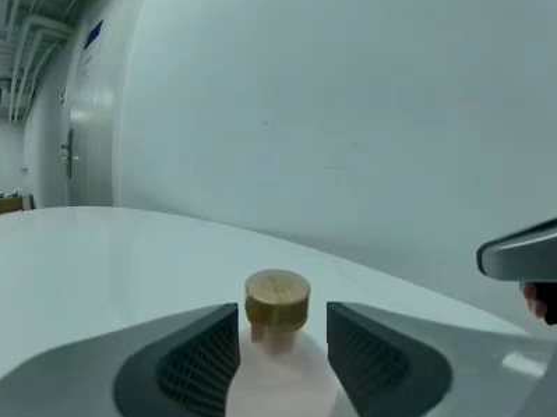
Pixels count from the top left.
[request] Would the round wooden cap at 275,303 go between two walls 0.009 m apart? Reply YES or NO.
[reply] NO
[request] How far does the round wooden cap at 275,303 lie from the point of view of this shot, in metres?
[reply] Somewhere near 0.066 m.
